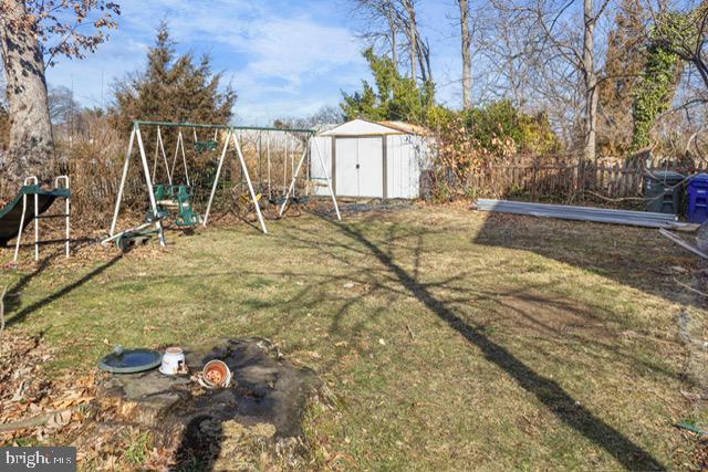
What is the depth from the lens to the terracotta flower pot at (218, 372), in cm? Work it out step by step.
Opposite edges: (201, 374), (231, 374)
True span across the line of sight ≈ 19.3 cm
Apparent span = 231 - 201 = 30 px
Focal length ≈ 540 px
Distance = focal length · true span / apparent span = 540 · 19.3 / 30 = 347.4 cm
